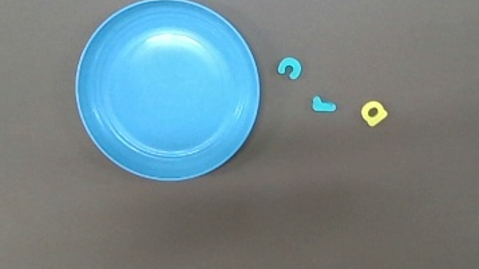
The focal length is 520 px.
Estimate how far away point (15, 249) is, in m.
0.615
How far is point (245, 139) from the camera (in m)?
0.563
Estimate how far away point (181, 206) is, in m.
0.601
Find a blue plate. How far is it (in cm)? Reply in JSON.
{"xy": [167, 88], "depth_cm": 57.7}
